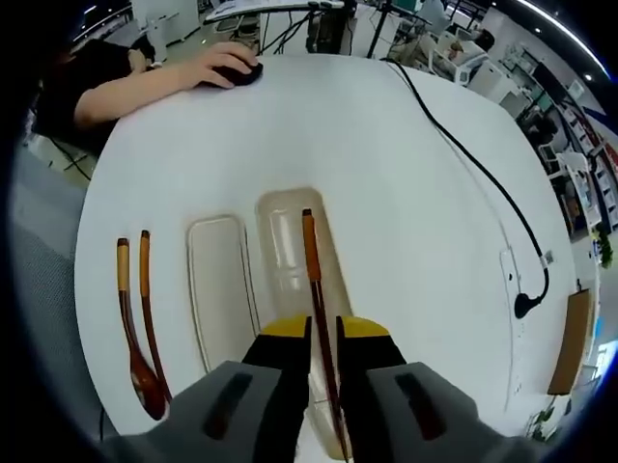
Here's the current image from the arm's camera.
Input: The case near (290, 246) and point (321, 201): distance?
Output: Around 5.0 centimetres.
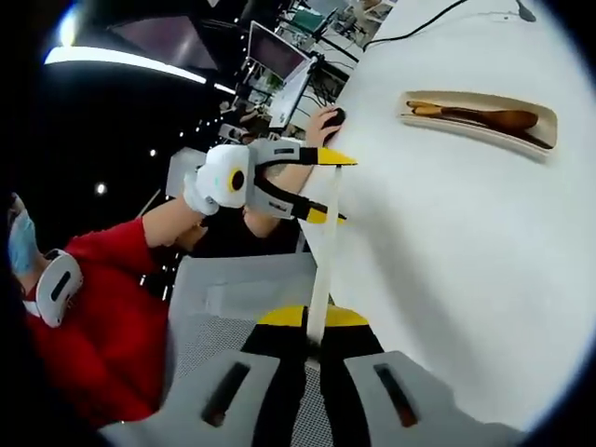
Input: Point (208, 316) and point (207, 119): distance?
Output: Around 475.5 centimetres.
